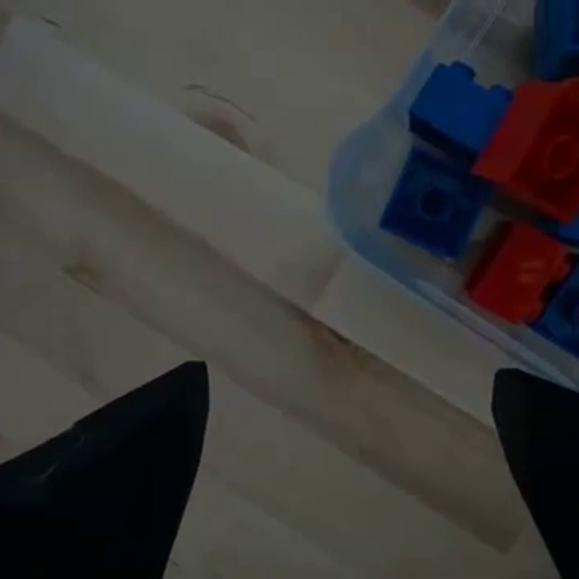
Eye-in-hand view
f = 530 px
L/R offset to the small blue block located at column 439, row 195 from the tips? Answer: right: 1.5 inches
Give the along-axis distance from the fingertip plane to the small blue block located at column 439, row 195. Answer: 3.8 inches
